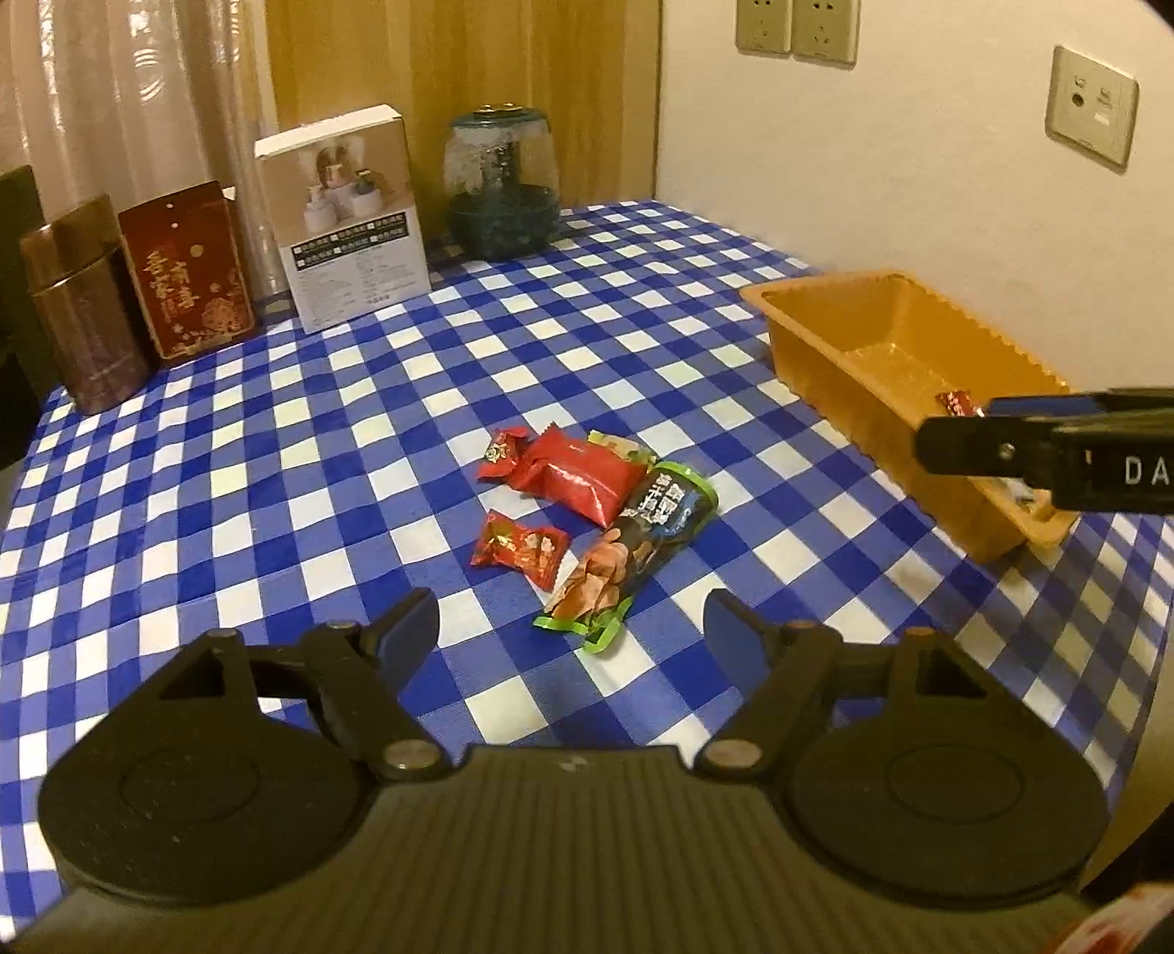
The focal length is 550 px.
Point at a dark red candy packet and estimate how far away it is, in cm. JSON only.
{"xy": [532, 551], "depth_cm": 27.2}
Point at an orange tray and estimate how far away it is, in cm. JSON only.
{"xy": [866, 346], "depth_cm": 43.6}
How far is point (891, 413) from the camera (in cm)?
28.4
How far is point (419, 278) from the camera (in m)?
0.501
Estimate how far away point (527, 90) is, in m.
0.558
